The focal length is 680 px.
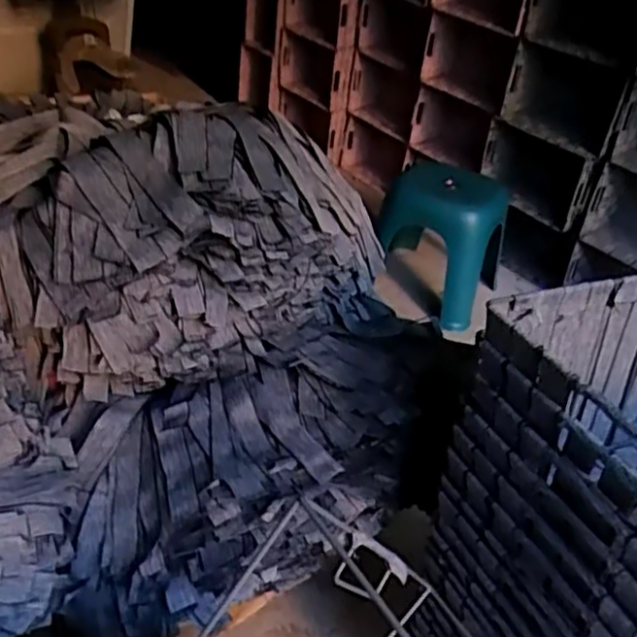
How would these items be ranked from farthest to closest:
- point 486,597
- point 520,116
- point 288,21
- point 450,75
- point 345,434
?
point 288,21, point 450,75, point 520,116, point 345,434, point 486,597

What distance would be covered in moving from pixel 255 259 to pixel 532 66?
1358 millimetres

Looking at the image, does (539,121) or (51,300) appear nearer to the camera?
(51,300)

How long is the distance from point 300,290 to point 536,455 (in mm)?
301

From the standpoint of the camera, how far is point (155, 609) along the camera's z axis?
0.580 m

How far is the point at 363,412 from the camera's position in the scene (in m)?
0.627

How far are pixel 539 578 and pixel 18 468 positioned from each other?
1.233 ft

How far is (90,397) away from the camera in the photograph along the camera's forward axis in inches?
26.77

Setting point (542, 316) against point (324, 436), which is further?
point (324, 436)

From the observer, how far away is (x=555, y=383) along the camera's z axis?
43.0 centimetres

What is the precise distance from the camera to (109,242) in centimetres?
58.3

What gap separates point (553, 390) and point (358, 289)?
1.210 feet

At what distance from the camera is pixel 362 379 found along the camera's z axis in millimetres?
647

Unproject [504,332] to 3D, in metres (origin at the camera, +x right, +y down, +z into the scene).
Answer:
(0.128, 0.010, 0.467)

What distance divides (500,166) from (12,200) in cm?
143.9

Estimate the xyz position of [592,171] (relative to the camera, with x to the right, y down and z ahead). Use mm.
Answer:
(658, -353, 1631)

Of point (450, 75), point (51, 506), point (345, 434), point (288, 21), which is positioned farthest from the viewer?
point (288, 21)

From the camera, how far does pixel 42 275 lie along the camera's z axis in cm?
58.9

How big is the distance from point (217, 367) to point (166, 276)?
0.375 ft

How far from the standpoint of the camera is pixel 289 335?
69.7 cm

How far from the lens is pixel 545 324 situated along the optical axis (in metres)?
0.518

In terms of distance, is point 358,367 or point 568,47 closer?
point 358,367

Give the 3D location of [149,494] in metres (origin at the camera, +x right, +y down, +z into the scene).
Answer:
(-0.147, 0.152, 0.587)
